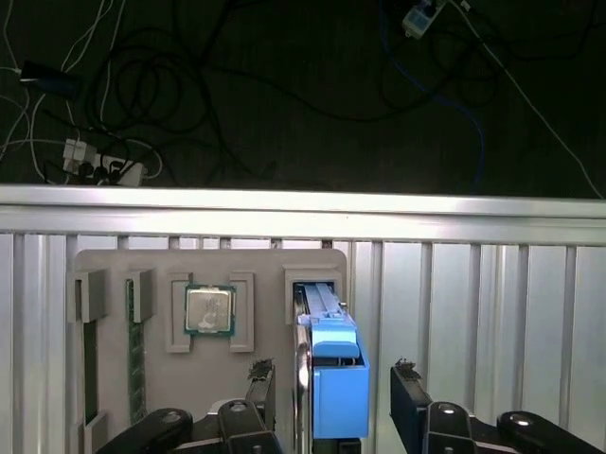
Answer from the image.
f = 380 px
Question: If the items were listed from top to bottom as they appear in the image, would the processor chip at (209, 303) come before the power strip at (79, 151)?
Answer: no

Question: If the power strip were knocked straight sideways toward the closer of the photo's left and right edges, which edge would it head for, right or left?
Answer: left

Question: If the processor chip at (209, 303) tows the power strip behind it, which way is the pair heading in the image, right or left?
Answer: right

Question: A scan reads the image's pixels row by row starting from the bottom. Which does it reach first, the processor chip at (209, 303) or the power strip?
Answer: the processor chip

